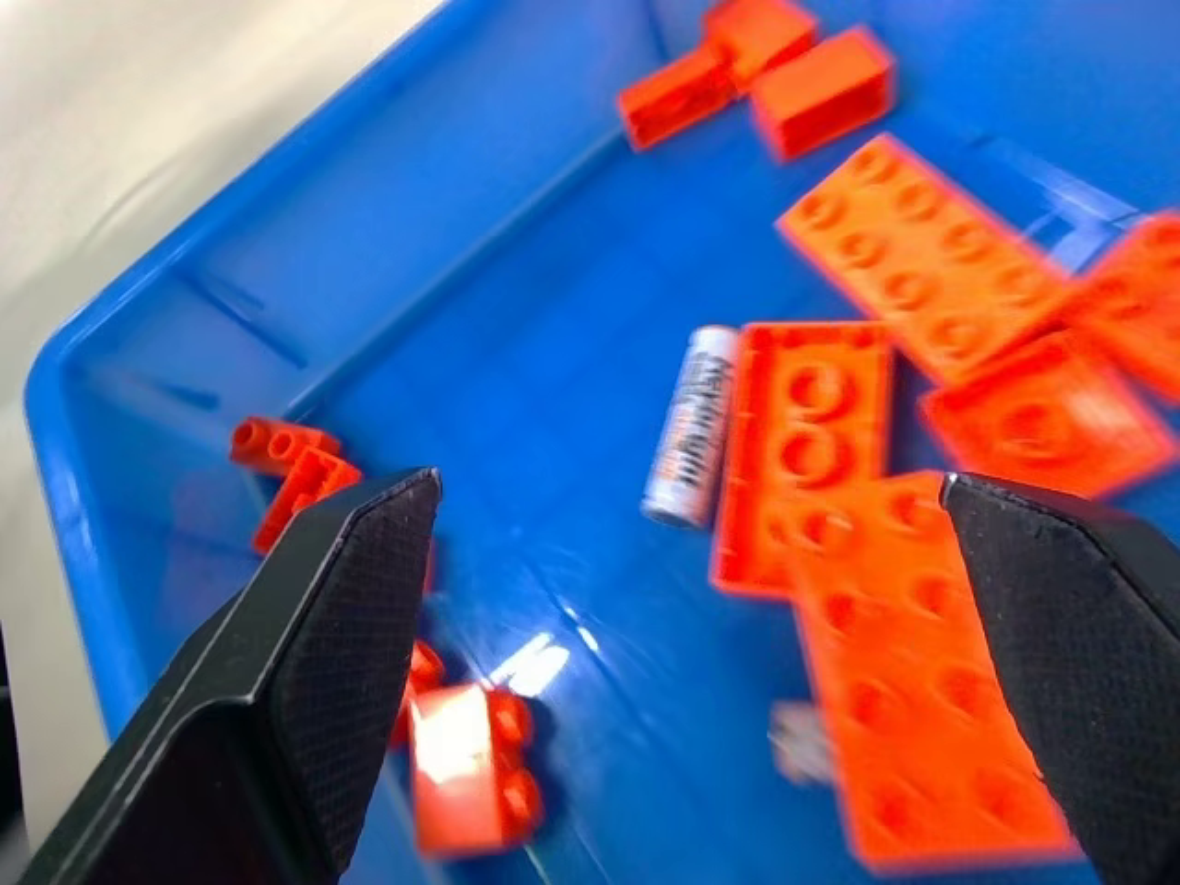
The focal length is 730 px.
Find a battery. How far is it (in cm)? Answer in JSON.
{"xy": [683, 483], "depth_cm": 16.5}
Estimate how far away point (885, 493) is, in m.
0.139
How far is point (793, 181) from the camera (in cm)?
19.6
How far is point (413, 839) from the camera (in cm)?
15.1
